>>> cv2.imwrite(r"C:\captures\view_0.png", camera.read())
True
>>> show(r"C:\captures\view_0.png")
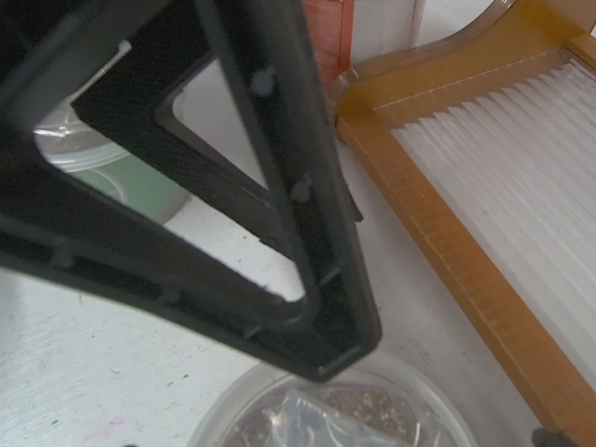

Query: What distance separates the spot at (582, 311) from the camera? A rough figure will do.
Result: 18 cm
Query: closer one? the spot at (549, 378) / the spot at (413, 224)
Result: The spot at (549, 378)
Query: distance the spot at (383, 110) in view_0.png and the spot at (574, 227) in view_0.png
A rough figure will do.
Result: 11 cm
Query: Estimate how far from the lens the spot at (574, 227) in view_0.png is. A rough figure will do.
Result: 21 cm
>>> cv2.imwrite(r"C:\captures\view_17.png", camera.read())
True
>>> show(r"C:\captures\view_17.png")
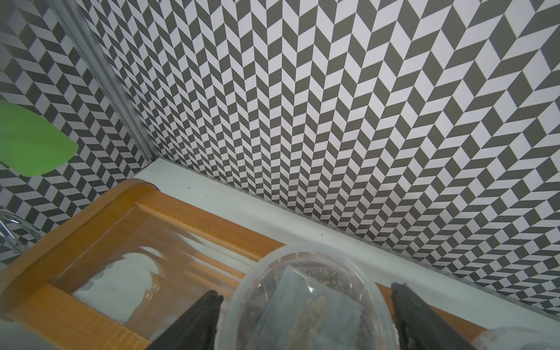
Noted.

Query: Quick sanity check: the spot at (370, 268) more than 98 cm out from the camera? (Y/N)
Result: N
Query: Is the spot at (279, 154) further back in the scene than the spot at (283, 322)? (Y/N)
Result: Y
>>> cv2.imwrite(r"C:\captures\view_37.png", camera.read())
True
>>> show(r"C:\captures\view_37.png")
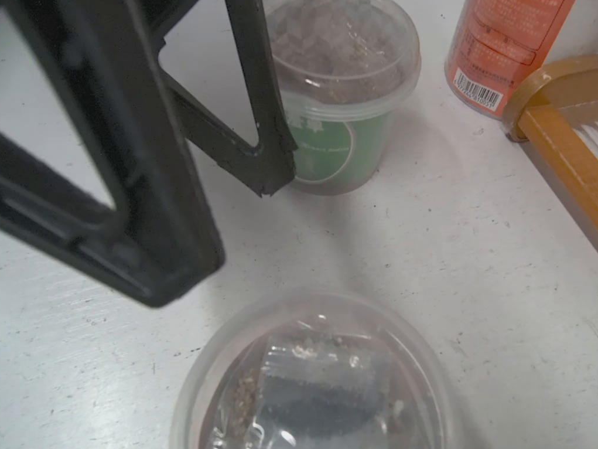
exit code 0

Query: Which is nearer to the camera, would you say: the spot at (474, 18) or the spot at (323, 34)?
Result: The spot at (323, 34)
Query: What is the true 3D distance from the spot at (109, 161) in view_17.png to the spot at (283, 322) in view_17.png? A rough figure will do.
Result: 67 cm
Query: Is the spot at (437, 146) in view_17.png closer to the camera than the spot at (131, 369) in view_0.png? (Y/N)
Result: N
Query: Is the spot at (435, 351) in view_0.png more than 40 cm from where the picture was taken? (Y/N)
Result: N
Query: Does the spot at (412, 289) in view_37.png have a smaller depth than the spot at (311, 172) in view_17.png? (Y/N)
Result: Y
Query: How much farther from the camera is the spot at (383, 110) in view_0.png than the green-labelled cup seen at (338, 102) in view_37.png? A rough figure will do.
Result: 7 cm
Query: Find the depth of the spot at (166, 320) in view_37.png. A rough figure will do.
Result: 16 cm
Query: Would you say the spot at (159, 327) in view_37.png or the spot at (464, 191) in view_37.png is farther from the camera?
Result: The spot at (464, 191) in view_37.png
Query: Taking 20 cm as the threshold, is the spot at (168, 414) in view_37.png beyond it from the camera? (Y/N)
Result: N
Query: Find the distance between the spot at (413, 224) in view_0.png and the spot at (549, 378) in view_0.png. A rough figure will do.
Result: 7 cm
